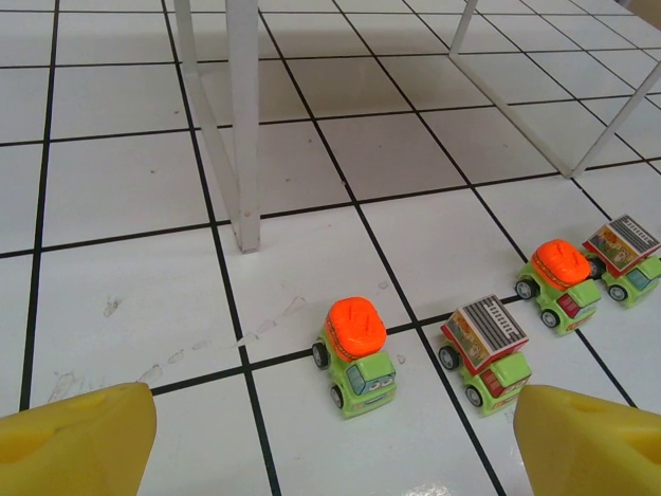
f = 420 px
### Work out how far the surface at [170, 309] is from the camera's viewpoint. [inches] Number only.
9.0

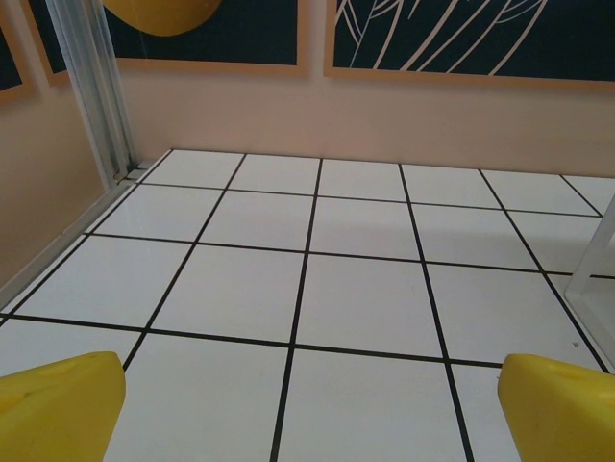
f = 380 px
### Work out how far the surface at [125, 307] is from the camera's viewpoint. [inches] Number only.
10.7

